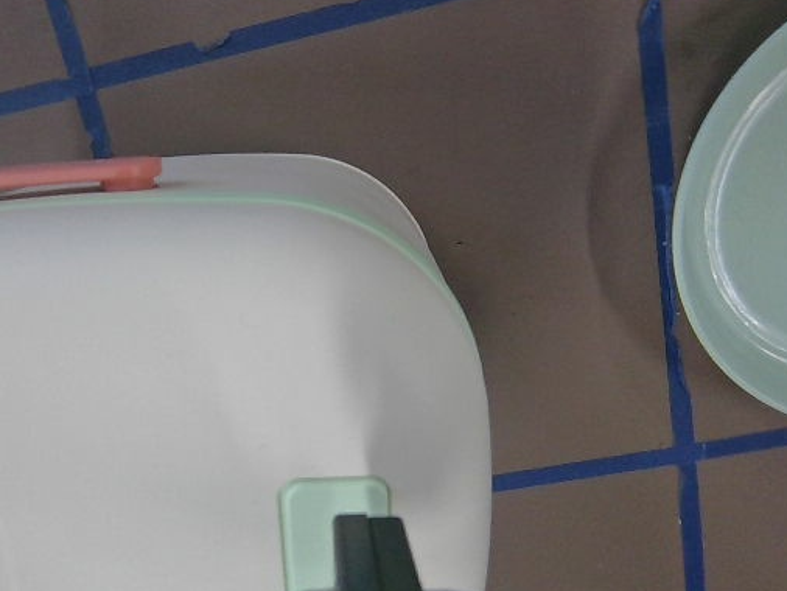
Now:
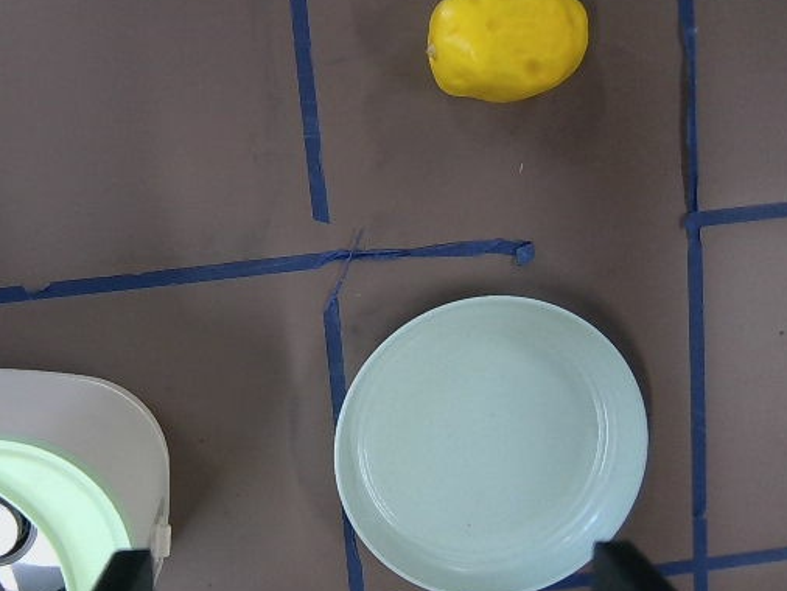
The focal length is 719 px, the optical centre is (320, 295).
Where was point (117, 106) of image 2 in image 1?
out of view
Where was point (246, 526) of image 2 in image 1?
[527, 355]
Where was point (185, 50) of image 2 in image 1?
out of view
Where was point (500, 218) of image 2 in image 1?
out of view
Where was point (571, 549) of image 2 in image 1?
out of view
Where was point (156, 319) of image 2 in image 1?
[385, 69]
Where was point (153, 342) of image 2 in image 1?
[383, 105]
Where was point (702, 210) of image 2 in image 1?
out of view
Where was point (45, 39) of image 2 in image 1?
out of view
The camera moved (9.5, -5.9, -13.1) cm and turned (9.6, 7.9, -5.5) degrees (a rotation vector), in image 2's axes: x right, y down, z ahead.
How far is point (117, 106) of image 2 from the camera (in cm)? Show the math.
Same point in image 1: out of view, so can't triangulate
Depth by eye ~ 43.8 cm
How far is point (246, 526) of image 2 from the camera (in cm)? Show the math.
Same point in image 1: (527, 355)
Lens distortion: small
With the camera's turn undone = (527, 355) rotated by (-9.6, -7.9, 5.5) degrees = (415, 491)
Parallax in x = 415 - 246 = 169 px
Pixels from centre = 415 - 320 = 95 px
Depth = (focal length * move right - pixels from centre * move ahead) / parallax = (719 * 9.5 - 95 * (-13.1)) / 169 = (6830.5 - (-1244.5)) / 169 = 8075 / 169 = 47.8 cm
